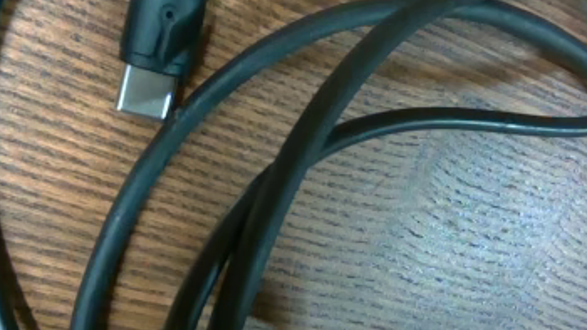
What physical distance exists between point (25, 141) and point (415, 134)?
0.218ft

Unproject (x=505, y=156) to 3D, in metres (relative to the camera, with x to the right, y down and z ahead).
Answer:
(0.042, -0.002, 0.110)

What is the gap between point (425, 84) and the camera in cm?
10.0

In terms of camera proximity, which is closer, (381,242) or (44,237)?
(44,237)

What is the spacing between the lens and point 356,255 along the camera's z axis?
10.4 cm

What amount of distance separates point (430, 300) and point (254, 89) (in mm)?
58

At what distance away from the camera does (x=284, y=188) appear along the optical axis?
75 millimetres

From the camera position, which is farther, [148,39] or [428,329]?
[428,329]

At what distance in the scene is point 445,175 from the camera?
0.349 feet

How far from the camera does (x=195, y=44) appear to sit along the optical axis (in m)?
0.082

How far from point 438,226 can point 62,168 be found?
71 mm

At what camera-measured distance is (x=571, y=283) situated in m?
0.126

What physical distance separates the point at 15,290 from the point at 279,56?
2.22 inches

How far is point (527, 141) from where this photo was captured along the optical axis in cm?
11.1

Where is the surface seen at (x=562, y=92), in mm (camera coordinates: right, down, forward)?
(53, -14, 111)

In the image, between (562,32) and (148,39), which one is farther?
(562,32)

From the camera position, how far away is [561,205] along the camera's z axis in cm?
11.9

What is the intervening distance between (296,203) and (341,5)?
0.034m

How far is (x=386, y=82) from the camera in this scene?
97 millimetres

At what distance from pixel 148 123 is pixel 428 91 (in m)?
0.050

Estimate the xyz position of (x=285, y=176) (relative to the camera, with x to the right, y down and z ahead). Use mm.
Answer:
(-1, 2, 75)
